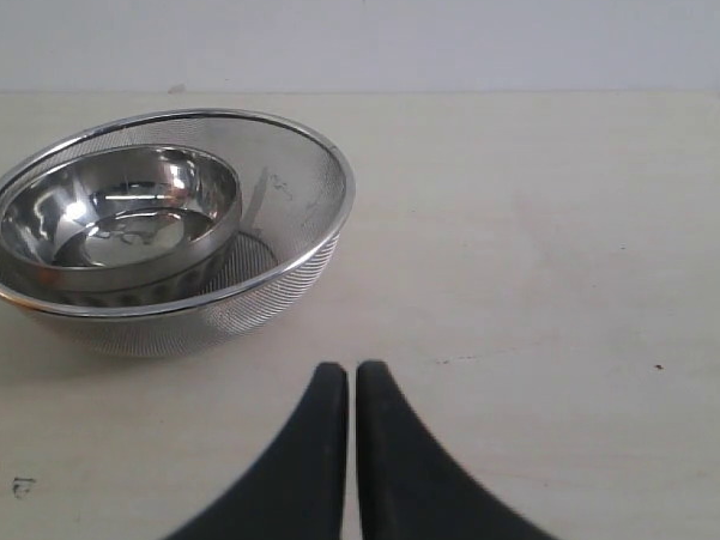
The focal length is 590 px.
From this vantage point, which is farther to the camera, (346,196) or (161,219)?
(161,219)

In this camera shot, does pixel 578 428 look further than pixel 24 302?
Yes

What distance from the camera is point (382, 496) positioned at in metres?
0.073

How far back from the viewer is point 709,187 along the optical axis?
0.489 m

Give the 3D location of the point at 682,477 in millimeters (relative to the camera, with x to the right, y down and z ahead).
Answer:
(154, 99, 291)

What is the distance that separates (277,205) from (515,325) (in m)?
0.190

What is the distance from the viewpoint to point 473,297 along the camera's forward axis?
0.390 metres

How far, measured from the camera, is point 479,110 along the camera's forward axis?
614mm

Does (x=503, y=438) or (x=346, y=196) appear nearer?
(x=503, y=438)

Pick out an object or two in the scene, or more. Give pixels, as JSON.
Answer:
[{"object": "mesh bowl", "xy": [294, 180]}]

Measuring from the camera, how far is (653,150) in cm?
54.0

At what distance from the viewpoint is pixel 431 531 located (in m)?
0.064

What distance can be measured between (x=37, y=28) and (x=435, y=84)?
0.428 meters

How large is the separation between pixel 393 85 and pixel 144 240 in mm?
367

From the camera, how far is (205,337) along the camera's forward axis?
30.3 centimetres

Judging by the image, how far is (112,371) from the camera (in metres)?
0.346

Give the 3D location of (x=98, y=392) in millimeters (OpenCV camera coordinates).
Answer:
(-145, 68, 334)

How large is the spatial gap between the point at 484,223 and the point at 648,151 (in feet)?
0.662
